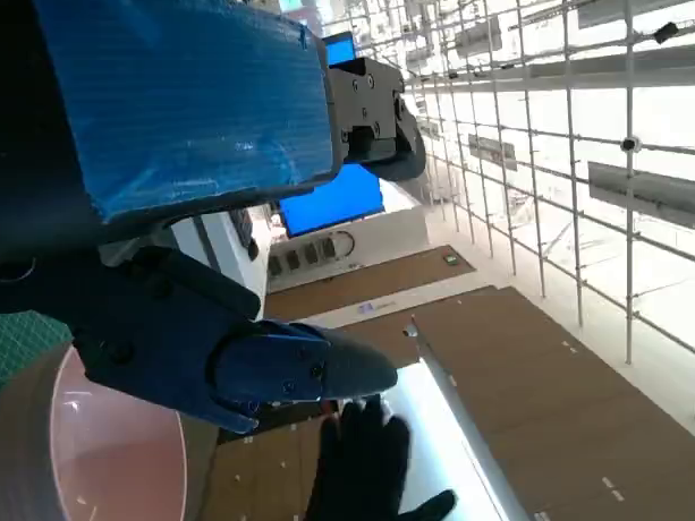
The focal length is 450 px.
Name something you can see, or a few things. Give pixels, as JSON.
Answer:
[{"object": "bowl", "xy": [107, 451]}]

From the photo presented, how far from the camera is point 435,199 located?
529.7cm

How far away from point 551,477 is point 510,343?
3.387 feet

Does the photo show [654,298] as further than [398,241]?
No

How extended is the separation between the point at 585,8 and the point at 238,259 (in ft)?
9.491

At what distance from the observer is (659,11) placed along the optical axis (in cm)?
239.0

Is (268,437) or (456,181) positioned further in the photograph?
(456,181)

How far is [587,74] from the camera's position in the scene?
2.971m

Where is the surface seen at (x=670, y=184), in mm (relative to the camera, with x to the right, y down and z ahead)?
(1919, -455, 2640)

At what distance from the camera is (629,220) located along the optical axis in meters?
2.992

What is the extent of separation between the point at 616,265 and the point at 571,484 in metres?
1.833

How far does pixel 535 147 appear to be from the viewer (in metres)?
3.773

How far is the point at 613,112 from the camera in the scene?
2893 mm

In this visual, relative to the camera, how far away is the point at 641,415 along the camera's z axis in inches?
89.52

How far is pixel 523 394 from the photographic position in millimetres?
2543

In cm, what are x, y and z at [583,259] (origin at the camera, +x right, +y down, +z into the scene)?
(188.7, -0.4, 356.3)

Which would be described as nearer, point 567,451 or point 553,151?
point 567,451

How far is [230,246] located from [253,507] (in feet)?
5.274
